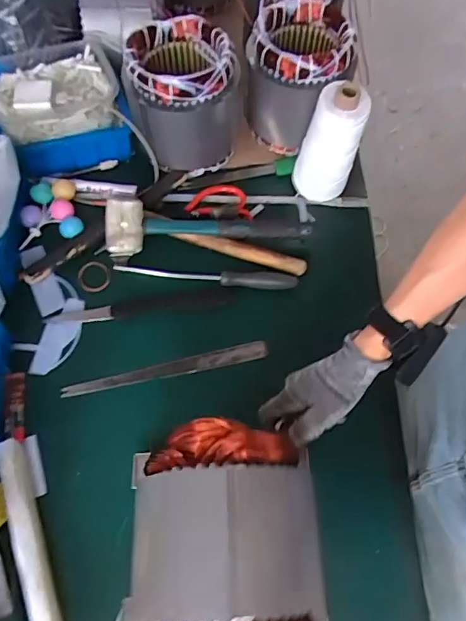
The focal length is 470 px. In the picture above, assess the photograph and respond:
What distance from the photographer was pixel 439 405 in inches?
20.31

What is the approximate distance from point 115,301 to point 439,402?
416 millimetres

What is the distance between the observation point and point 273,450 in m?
0.38

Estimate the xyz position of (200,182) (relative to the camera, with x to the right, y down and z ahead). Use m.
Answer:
(-0.048, -0.189, 0.704)

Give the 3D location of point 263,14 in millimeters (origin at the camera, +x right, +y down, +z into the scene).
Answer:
(42, -397, 646)

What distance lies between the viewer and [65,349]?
59.0cm

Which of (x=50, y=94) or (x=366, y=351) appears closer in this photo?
(x=366, y=351)

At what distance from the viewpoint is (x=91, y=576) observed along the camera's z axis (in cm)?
49.1

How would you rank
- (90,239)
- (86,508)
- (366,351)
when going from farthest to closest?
(90,239), (86,508), (366,351)

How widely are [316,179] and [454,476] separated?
0.43 m

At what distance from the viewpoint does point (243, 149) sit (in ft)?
2.40

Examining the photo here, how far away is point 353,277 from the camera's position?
630 mm

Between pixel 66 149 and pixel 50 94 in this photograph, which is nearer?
pixel 50 94

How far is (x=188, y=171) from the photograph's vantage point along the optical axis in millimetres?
696

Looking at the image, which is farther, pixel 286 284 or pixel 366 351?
pixel 286 284

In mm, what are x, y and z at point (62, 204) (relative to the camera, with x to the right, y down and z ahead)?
(-231, -143, 651)

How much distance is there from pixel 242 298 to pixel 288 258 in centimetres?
8.3

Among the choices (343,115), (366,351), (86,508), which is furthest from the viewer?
(343,115)

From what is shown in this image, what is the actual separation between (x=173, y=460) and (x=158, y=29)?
53.5cm

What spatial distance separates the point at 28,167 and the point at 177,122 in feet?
0.76

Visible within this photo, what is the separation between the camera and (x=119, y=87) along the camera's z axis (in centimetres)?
63.7

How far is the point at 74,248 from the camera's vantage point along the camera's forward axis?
0.64 m

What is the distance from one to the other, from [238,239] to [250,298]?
8.3 centimetres
